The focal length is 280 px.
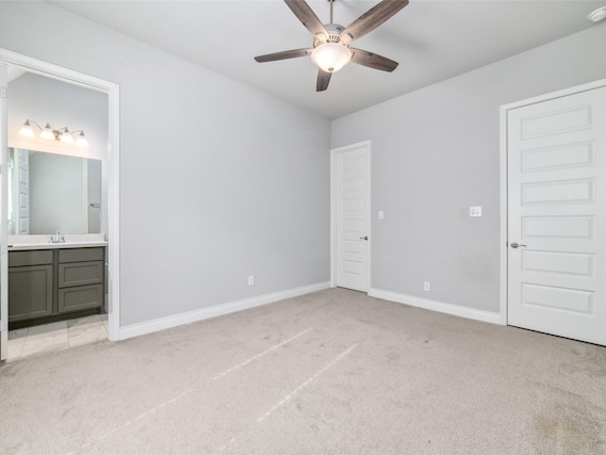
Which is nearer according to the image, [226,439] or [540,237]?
[226,439]

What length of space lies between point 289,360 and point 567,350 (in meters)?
2.39

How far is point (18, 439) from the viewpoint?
4.75ft

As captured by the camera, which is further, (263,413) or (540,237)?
(540,237)

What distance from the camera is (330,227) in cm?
479

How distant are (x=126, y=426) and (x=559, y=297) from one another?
11.9ft

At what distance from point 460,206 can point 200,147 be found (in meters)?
3.10

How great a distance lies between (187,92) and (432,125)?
294 centimetres

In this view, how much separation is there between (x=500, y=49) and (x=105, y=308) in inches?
210

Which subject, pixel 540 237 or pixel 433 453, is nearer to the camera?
pixel 433 453

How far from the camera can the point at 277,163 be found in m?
4.00

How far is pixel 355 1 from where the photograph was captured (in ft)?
7.18

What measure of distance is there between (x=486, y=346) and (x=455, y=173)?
1944 mm

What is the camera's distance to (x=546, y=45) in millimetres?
2718

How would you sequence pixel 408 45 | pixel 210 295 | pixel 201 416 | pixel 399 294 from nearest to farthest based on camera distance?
pixel 201 416
pixel 408 45
pixel 210 295
pixel 399 294

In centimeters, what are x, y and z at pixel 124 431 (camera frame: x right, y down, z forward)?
(-94, 107, 150)

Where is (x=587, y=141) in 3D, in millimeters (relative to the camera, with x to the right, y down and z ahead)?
(2582, -784, 2541)

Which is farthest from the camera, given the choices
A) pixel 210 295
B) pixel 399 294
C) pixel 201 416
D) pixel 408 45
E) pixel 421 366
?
pixel 399 294

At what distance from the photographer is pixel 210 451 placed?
1369 mm

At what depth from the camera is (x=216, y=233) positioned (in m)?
3.37

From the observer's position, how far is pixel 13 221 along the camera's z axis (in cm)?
334

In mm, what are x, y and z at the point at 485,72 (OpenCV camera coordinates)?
(2028, -1719, 3131)

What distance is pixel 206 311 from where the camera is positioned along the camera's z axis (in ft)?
10.7
